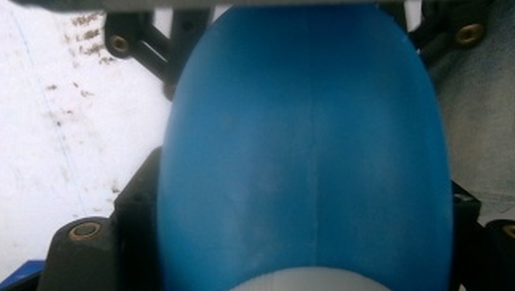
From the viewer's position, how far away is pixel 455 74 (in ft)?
1.21

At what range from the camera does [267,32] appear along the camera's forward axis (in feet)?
0.22

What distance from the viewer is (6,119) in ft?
0.98

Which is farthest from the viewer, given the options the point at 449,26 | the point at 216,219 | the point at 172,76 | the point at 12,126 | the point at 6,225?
the point at 6,225

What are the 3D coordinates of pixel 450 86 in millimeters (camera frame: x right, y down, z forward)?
(204, -62, 371)

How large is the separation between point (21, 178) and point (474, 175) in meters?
0.45

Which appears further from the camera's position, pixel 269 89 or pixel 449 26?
pixel 449 26

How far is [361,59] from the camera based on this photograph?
0.07 metres

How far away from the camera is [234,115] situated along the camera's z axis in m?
0.07

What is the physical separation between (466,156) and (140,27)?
36.6cm

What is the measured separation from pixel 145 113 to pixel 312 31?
0.23m

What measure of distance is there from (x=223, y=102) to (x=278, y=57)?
14 mm

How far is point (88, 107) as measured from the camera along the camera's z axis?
0.931ft

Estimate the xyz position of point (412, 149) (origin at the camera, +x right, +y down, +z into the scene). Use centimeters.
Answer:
(2.9, 0.1, 6.6)

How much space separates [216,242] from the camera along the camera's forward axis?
0.204 ft

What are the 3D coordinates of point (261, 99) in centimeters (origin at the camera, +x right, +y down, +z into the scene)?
(0.1, -0.9, 6.4)

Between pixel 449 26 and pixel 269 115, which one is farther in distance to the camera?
pixel 449 26

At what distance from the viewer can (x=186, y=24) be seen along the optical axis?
102 millimetres

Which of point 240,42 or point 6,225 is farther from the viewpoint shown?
point 6,225

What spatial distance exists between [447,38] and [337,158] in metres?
0.05

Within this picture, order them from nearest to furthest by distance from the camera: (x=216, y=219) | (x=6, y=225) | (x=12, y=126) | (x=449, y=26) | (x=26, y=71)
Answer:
1. (x=216, y=219)
2. (x=449, y=26)
3. (x=26, y=71)
4. (x=12, y=126)
5. (x=6, y=225)

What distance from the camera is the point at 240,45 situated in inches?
2.70

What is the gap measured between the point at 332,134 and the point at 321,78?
11mm
